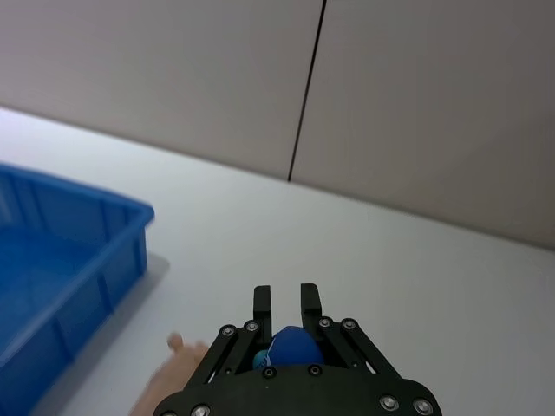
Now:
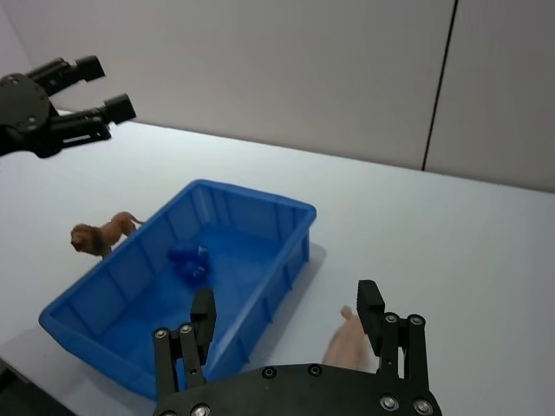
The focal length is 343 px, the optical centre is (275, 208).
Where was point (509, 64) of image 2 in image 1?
[367, 80]
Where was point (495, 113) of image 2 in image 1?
[355, 128]
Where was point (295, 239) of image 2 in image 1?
[119, 244]
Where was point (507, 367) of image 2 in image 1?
hidden
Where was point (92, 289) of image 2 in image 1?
out of view
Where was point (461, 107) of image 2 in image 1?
[325, 117]
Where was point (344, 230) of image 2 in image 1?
[195, 239]
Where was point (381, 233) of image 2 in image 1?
[236, 244]
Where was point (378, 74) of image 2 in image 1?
[245, 72]
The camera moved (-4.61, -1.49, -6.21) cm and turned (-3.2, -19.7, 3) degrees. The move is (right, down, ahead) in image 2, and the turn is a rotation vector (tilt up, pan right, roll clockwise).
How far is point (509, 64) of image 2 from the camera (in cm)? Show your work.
Match in image 1: (367, 80)
Lens distortion: small
Corrected for the turn = (367, 80) rotated by (3.2, 19.7, -3) degrees = (508, 24)
Shift in y = 24 - 64 = -40 px
Pixels from centre = 24 - 208 = -184 px
Depth = (focal length * move down - pixels from centre * move ahead) / shift = (343 * (-1.49) - (-184) * (-6.21)) / (-40) = (-511.07 - 1142.64) / (-40) = -1653.71 / (-40) = 41.3 cm
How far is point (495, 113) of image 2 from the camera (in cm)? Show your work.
Match in image 1: (355, 128)
Lens distortion: small
Corrected for the turn = (355, 128) rotated by (3.2, 19.7, -3) degrees = (493, 85)
Shift in y = 85 - 113 = -28 px
Pixels from centre = 85 - 208 = -123 px
Depth = (focal length * move down - pixels from centre * move ahead) / shift = (343 * (-1.49) - (-123) * (-6.21)) / (-28) = (-511.07 - 763.83) / (-28) = -1274.9 / (-28) = 45.5 cm
